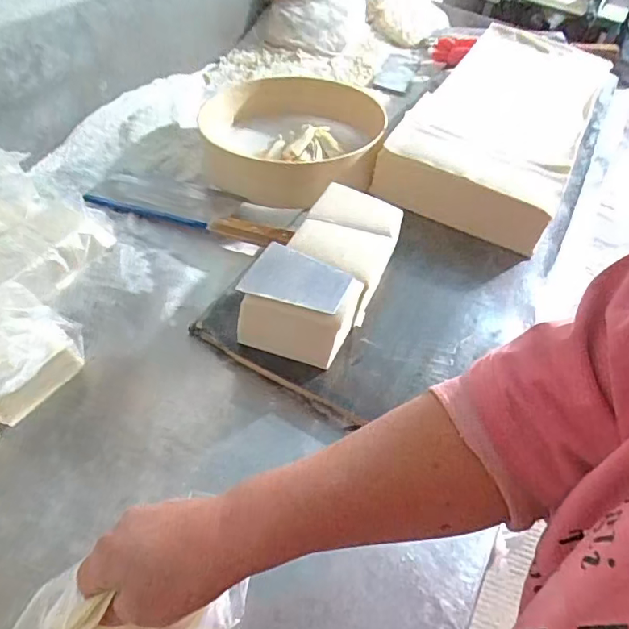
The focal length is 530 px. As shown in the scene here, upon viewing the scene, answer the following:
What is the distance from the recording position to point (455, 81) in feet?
3.26

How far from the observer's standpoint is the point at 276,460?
1.795 feet

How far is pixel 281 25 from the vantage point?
1193 millimetres

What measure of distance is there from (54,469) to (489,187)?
0.64 meters

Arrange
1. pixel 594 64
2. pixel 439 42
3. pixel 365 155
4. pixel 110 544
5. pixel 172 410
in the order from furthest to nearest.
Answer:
pixel 439 42, pixel 594 64, pixel 365 155, pixel 172 410, pixel 110 544

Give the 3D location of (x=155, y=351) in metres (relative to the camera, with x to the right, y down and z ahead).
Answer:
(-0.186, 0.044, 0.614)

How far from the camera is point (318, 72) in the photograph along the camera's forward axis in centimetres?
126.7

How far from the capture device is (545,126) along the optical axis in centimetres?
122.1

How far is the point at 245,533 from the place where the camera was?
0.28 meters

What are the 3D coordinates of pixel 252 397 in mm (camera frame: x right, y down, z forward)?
(-70, 94, 599)

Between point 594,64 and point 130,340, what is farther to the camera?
point 594,64

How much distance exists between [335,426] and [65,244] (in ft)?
1.29

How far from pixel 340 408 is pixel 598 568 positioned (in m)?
0.39

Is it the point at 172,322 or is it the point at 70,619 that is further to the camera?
the point at 172,322

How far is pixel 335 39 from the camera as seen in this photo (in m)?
1.26

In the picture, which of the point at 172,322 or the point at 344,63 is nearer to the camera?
the point at 172,322

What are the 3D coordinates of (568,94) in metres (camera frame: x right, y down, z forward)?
(0.558, -0.482, 1.155)

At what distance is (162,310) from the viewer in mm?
661

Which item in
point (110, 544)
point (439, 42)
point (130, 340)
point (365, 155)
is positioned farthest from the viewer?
point (439, 42)

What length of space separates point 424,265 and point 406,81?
0.70m

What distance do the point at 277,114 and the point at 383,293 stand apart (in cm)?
40.7

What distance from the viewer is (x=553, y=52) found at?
1046 mm

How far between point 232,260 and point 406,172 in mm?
288
